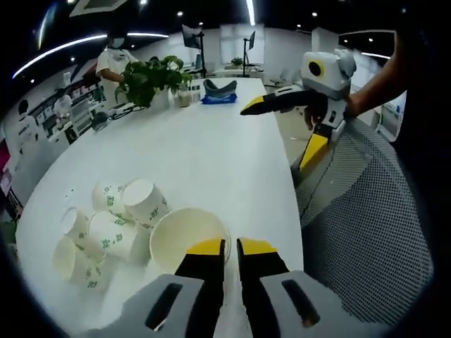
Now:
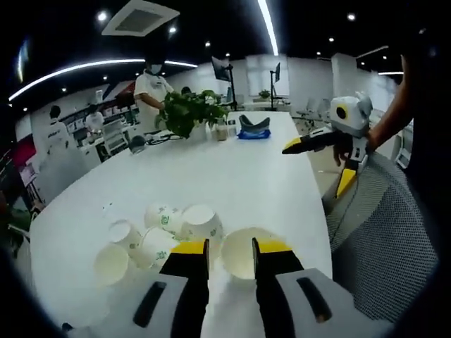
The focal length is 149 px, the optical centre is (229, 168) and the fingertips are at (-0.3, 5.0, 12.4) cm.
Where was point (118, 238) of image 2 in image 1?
[68, 228]
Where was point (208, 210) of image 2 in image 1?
[149, 184]
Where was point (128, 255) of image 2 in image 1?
[75, 246]
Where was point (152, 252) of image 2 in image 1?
[98, 240]
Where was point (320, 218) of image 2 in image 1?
[288, 192]
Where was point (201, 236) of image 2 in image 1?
[143, 217]
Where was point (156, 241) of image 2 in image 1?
[101, 227]
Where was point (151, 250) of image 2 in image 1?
[96, 238]
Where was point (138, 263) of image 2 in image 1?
[89, 254]
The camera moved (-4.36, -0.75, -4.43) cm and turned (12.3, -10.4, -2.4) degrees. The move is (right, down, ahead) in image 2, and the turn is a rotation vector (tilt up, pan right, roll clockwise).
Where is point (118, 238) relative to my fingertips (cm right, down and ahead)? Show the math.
Same point in image 1: (68, 228)
Lens distortion: too large to triangulate
Estimated depth ≈ 16.7 cm
Right of the camera ≈ -17.5 cm
Down from the camera ≈ 11.0 cm
Offset = (right, down, depth) − fingertips = (-17.5, 11.0, 16.7) − (-0.3, 5.0, 12.4) = (-17.2, 6.0, 4.3) cm
Would closing now pinch that exact spot? no
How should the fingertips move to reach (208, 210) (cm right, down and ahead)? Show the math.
Same point in image 1: (149, 184)
Lens distortion: too large to triangulate
Estimated depth ≈ 22.6 cm
Right of the camera ≈ -3.3 cm
Down from the camera ≈ 6.5 cm
Offset = (right, down, depth) − fingertips = (-3.3, 6.5, 22.6) − (-0.3, 5.0, 12.4) = (-3.0, 1.5, 10.2) cm
Would closing now pinch that exact spot? no
